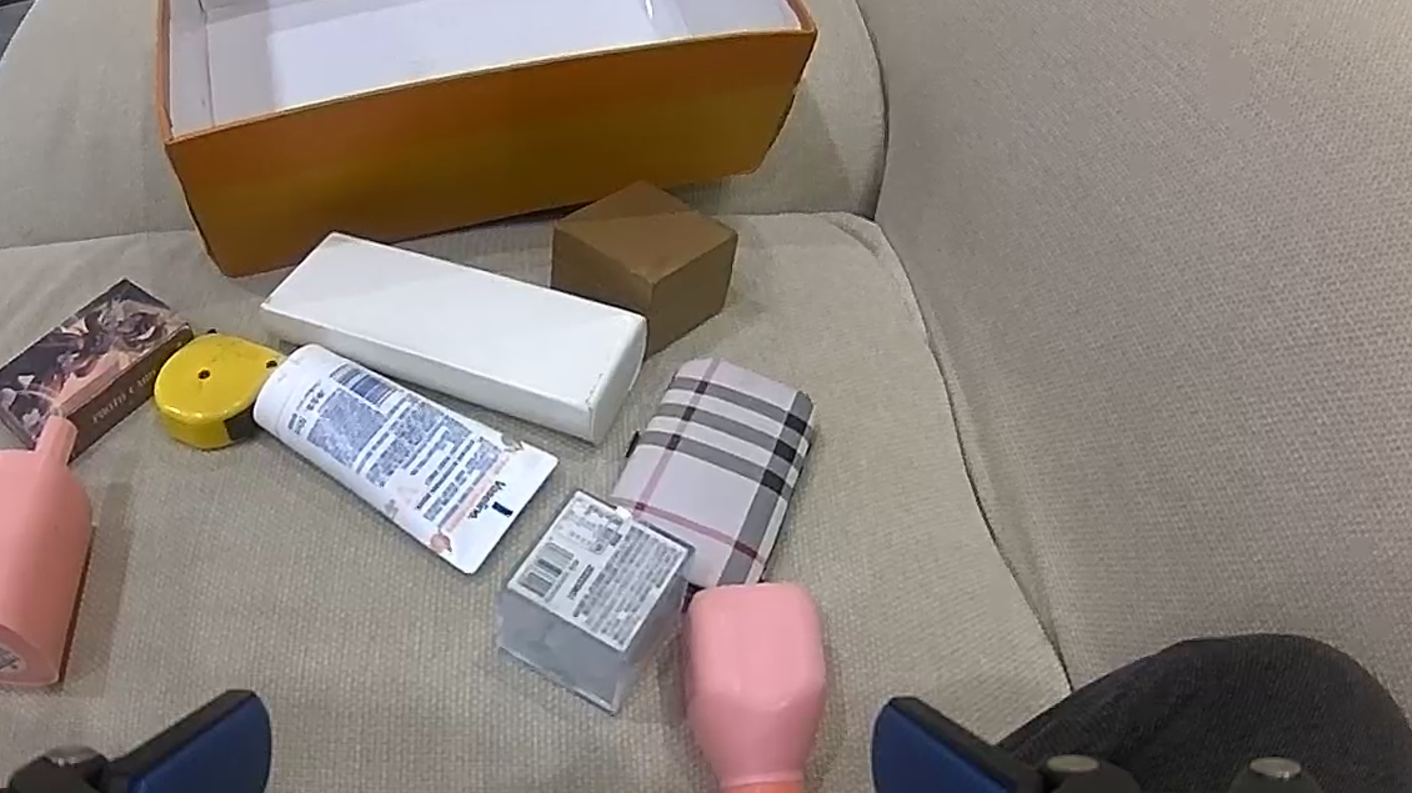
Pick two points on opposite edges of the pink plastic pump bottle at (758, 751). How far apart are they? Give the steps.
Physical size ≈ 3.4 cm
Edge pixels: (697, 751), (814, 751)
Apparent size = 814 - 697 = 117 px
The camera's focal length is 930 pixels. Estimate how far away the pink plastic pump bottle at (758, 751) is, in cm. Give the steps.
Distance = focal length * physical size / apparent size = 930 * 3.4 / 117 = 27.0 cm
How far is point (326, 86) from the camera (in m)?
0.456
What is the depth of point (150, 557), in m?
0.310
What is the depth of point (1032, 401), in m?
0.356
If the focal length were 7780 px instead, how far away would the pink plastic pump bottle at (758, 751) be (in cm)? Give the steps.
Distance = focal length * physical size / apparent size = 7780 * 3.4 / 117 = 226.1 cm
